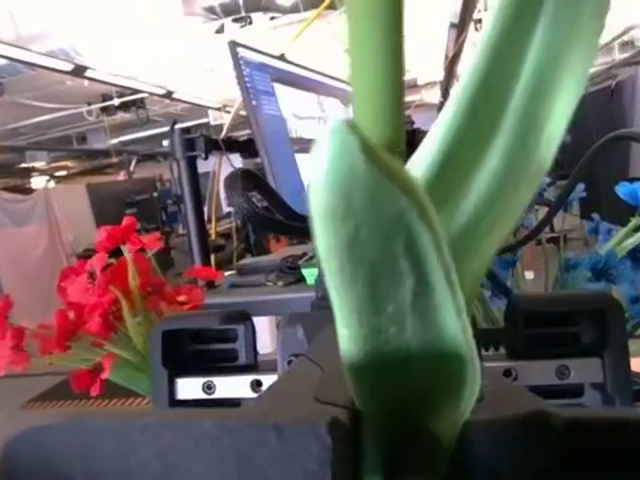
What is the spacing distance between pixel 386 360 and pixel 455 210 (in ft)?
0.097

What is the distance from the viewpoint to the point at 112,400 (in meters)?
2.823

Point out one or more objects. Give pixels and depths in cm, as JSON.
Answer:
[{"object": "leaf", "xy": [391, 348], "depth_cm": 6.3}]

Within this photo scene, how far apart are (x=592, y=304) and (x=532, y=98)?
0.124m

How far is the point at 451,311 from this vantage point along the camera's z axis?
0.203 feet

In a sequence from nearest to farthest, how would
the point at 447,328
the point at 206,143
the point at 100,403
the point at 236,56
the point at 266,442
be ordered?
1. the point at 266,442
2. the point at 447,328
3. the point at 236,56
4. the point at 206,143
5. the point at 100,403

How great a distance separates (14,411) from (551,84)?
3766mm

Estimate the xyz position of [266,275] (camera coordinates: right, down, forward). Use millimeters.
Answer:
(-131, 86, 1057)

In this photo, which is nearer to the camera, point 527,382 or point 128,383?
point 527,382

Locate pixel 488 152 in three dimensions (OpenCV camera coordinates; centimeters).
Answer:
(2.9, -1.5, 7.4)

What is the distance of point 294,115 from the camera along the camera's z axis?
1.002 m

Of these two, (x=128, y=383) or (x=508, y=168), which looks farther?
(x=128, y=383)

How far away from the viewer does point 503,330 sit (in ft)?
0.561

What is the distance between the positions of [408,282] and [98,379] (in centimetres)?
30.4

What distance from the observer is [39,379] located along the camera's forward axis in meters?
3.462

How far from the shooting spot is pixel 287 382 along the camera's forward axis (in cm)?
6.5

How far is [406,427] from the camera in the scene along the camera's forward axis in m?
0.065

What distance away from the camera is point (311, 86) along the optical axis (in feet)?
3.634
